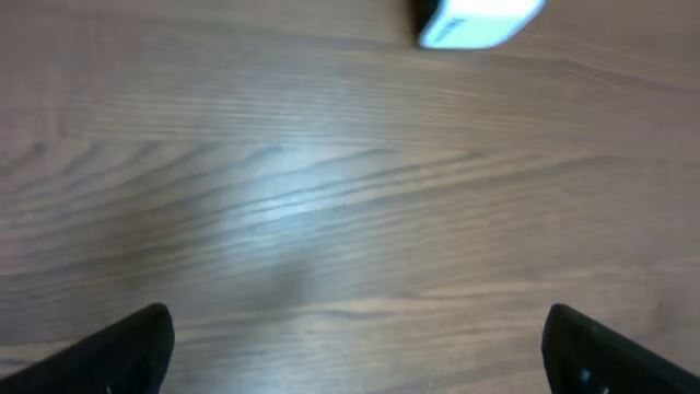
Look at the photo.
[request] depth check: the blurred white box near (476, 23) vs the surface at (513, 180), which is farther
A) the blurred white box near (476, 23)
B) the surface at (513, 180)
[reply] B
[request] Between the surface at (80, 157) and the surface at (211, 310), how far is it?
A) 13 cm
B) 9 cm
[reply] A
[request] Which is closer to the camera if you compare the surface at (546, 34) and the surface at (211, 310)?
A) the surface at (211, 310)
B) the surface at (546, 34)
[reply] A
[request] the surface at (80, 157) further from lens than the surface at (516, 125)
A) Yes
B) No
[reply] B
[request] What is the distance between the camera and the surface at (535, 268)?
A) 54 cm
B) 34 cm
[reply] B
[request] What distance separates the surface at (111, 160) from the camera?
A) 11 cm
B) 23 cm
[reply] B
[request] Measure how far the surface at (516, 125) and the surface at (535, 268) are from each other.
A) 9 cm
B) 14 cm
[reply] B
